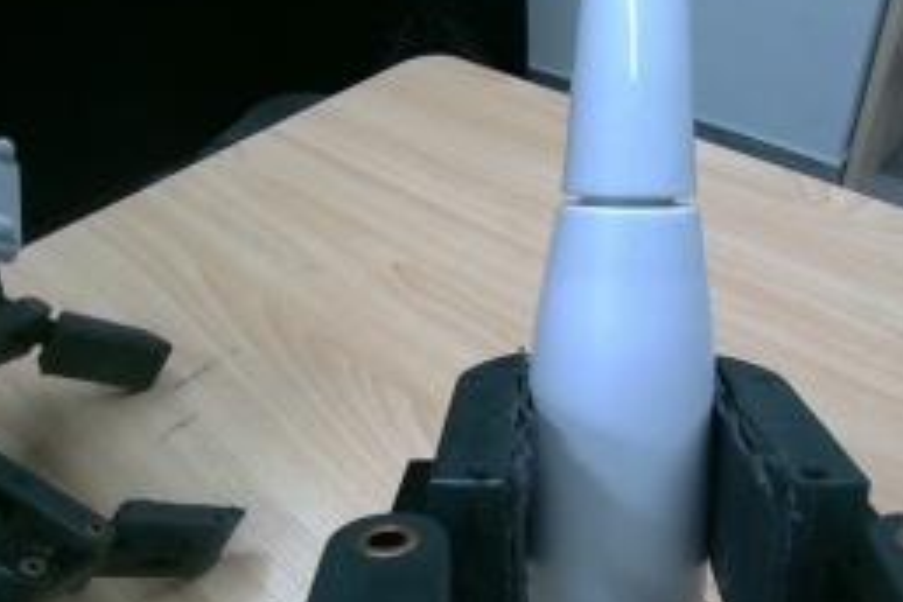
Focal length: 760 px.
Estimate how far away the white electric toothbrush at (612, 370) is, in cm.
9.4
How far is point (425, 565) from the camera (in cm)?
6.6
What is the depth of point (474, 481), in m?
0.074
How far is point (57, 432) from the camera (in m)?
0.292
